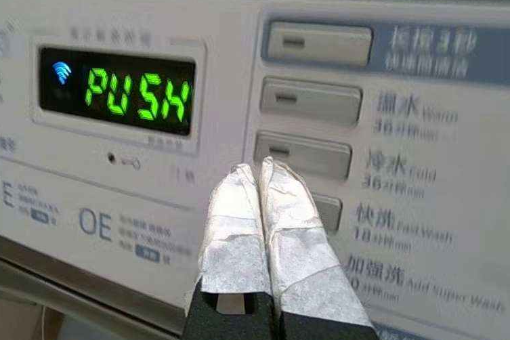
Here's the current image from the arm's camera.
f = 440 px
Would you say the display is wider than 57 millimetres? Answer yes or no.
no

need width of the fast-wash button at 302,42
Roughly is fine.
12 millimetres

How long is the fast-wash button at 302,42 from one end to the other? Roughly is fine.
33 millimetres

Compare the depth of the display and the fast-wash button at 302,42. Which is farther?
the display

